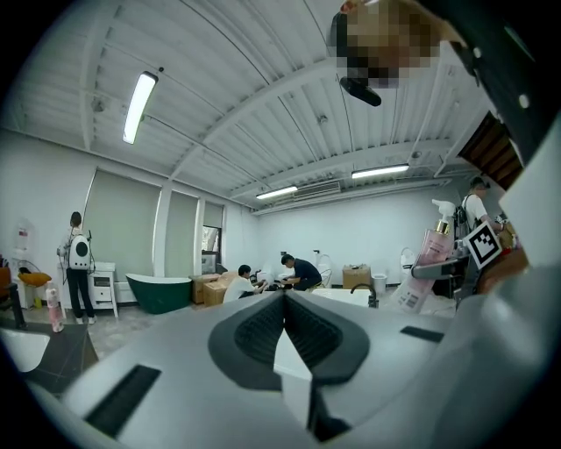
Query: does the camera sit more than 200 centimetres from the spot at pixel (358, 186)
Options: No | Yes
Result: Yes
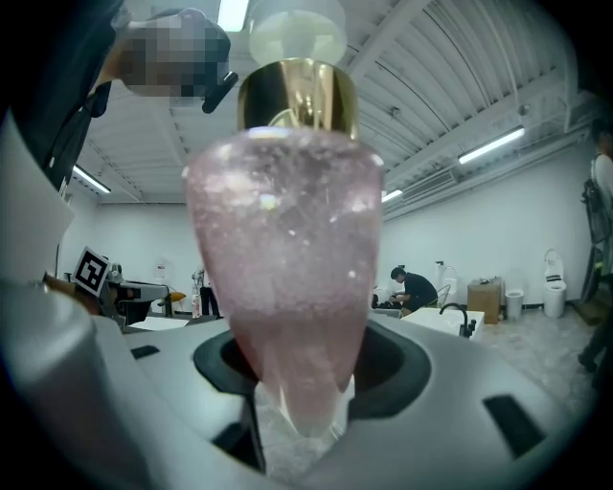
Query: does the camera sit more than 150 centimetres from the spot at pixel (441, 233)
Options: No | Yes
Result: Yes
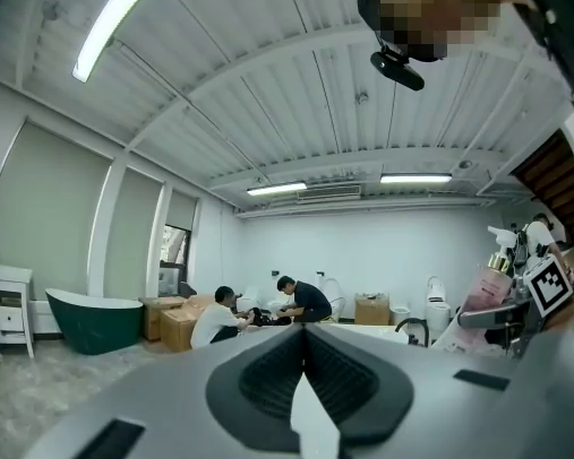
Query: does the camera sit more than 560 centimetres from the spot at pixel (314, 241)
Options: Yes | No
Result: No
